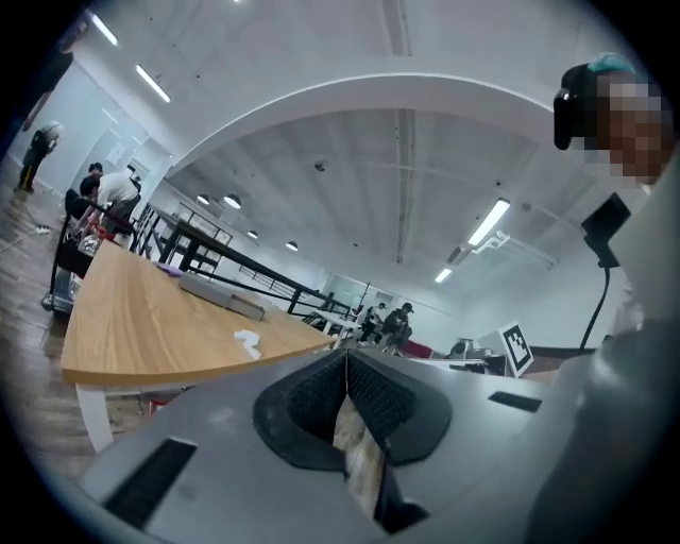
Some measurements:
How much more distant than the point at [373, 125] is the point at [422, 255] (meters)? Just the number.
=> 2.88
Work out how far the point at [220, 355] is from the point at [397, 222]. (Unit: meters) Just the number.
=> 4.28
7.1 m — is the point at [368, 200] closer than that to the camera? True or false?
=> True
